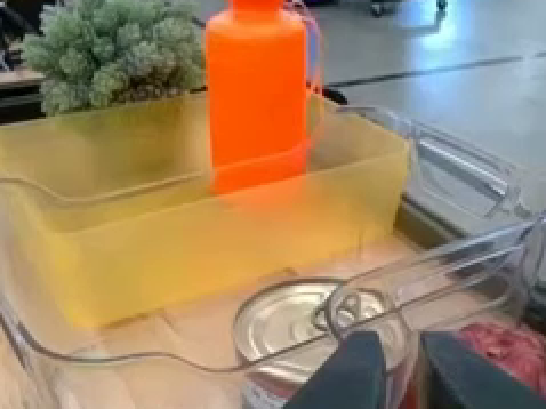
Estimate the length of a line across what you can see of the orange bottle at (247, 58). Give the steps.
Real size: about 7.0 cm
Endpoints: (206, 58), (304, 58)
Size in pixels = 304 - 206 = 98 px
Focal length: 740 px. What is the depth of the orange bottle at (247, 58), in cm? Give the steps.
Distance = focal length * real size / size in pixels = 740 * 7.0 / 98 = 52.9 cm
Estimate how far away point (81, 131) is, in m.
0.558
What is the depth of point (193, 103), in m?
0.597
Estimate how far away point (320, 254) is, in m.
0.500
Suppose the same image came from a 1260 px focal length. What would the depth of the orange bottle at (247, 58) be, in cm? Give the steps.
Distance = focal length * real size / size in pixels = 1260 * 7.0 / 98 = 90.0 cm
